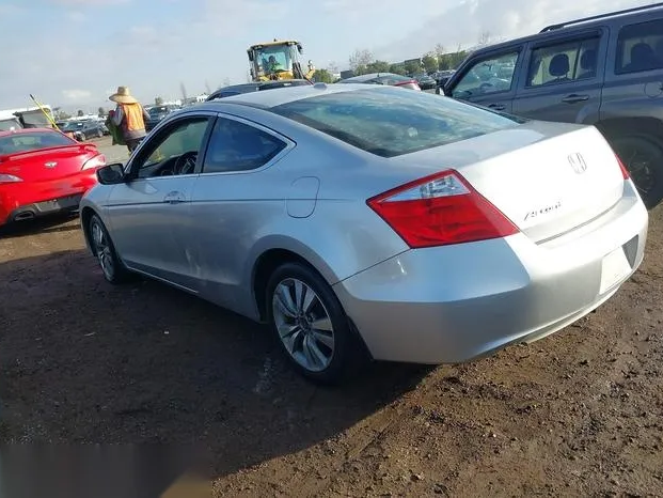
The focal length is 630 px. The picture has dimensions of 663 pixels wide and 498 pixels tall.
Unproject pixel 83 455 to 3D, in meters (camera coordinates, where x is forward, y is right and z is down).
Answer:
(3.02, -1.20, 1.00)

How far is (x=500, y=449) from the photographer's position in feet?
8.93

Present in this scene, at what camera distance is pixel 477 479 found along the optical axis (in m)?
2.55

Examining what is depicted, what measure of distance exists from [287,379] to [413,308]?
1.15 metres

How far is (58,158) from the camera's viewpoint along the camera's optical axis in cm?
832

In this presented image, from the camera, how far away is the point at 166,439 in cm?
309

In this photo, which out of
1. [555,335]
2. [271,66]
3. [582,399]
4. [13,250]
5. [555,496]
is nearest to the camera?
[555,496]

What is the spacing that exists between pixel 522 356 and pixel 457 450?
3.18 ft

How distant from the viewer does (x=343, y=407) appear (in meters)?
3.21

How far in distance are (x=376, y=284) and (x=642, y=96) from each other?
4.04 meters

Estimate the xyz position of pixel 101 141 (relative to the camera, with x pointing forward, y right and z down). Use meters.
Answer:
(34.76, -12.75, -5.96)

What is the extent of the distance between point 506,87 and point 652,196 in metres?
1.88

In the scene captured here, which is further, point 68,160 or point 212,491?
point 68,160

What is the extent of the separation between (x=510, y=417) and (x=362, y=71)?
189 ft

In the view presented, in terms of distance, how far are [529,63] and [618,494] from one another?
5.08m

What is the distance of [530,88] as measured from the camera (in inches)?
254

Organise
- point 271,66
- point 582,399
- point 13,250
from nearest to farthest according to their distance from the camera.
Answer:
point 582,399 < point 13,250 < point 271,66

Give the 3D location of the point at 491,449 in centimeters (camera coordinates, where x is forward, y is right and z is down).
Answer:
(273, 70, 87)

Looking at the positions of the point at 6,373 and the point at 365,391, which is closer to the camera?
the point at 365,391

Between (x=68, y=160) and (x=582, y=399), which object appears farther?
(x=68, y=160)

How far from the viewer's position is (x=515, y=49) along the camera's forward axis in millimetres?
6588

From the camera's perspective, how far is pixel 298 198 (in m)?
3.15

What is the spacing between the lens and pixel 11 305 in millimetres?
5475
